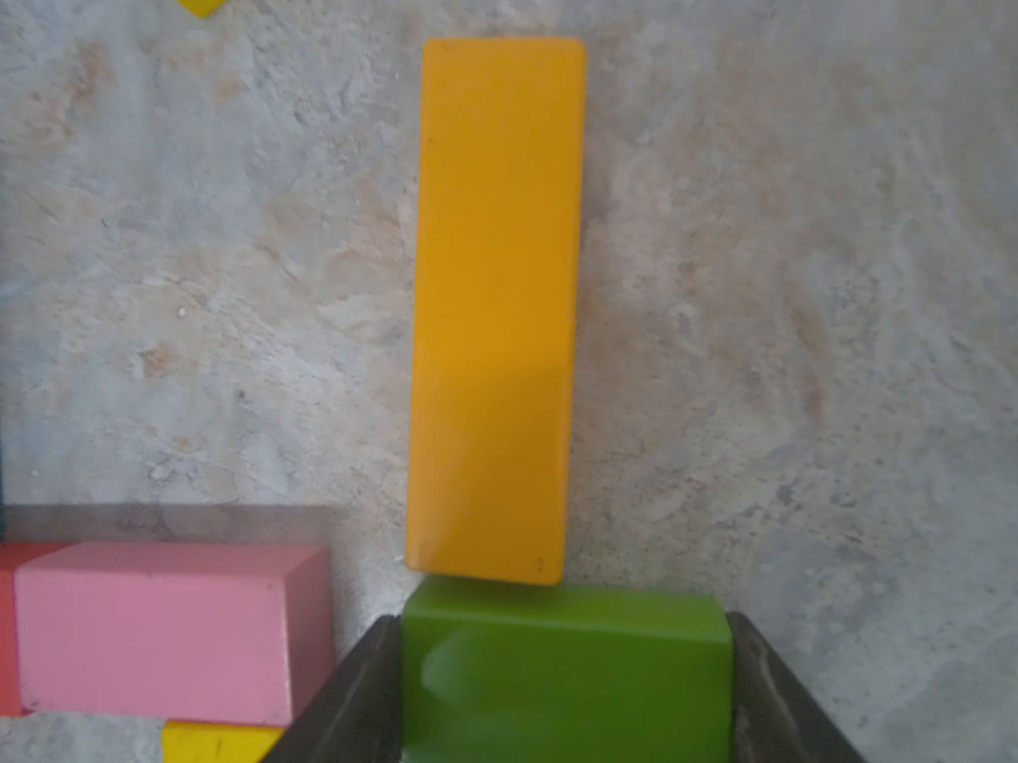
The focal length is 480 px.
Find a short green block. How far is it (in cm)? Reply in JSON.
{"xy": [570, 671], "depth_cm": 8.2}
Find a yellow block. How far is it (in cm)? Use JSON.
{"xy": [502, 100], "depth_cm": 8.5}
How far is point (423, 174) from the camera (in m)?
0.087
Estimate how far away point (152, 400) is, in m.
0.110
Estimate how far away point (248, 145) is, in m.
0.106
